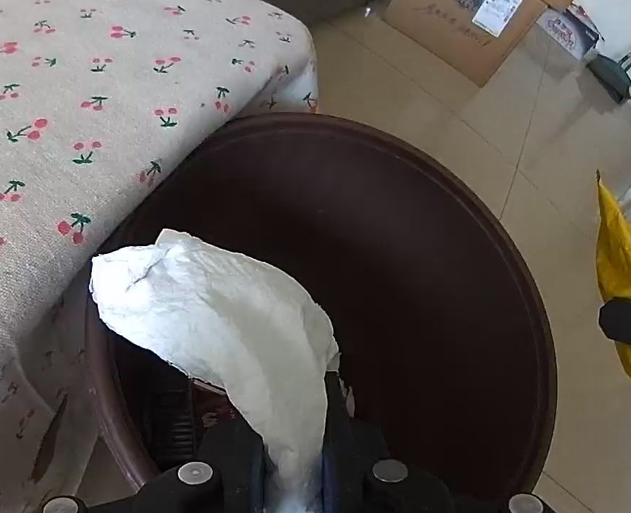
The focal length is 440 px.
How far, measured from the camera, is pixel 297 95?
26.3cm

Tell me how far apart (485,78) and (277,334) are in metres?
1.140

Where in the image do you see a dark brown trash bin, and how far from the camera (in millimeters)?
(458, 235), 294 millimeters

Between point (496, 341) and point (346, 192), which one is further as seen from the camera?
point (346, 192)

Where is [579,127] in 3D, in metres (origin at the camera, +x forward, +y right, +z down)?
(1.301, 0.927, -0.456)

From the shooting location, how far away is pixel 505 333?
0.868 feet

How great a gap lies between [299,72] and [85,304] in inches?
7.13

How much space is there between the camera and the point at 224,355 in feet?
0.317

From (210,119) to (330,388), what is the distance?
0.136 meters

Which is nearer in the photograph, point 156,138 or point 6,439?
point 6,439

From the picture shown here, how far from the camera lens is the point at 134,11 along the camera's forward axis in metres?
0.213

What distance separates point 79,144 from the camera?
15.0 cm

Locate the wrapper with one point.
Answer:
(623, 293)

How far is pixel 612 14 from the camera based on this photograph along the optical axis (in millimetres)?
1706

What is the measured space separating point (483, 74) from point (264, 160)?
99.1 centimetres

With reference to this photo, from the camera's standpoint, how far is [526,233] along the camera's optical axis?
81.1 cm

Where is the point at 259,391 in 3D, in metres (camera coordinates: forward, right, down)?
(0.094, -0.012, 0.030)

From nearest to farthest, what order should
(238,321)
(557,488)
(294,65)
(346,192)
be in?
(238,321) → (294,65) → (346,192) → (557,488)

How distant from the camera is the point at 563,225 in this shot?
2.935 feet

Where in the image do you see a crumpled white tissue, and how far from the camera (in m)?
[228,329], 0.098 m
